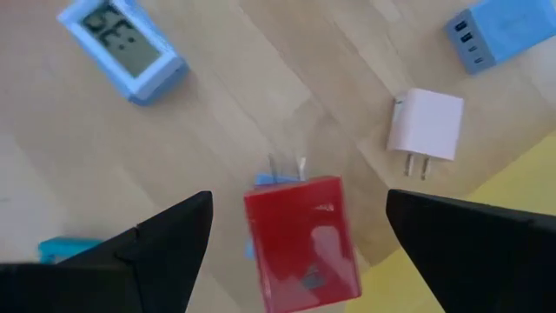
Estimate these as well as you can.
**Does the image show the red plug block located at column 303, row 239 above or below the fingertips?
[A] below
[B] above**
[A] below

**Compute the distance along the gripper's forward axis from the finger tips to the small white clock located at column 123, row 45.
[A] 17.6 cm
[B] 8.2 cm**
[B] 8.2 cm

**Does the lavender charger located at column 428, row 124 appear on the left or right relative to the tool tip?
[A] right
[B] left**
[A] right

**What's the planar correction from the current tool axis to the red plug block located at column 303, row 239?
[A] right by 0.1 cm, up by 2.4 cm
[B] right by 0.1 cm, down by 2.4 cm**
[B] right by 0.1 cm, down by 2.4 cm

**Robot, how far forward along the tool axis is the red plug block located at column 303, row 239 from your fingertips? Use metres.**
0.009 m

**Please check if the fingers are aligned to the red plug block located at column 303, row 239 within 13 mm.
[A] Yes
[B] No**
[B] No

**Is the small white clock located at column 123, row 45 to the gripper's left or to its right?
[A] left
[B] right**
[A] left

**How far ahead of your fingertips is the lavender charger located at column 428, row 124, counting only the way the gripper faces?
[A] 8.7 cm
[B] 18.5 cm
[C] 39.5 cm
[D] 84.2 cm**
[A] 8.7 cm

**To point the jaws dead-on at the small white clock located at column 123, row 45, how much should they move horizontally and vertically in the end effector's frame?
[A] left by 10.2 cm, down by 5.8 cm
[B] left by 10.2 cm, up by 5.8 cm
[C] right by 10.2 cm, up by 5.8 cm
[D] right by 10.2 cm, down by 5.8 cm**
[B] left by 10.2 cm, up by 5.8 cm

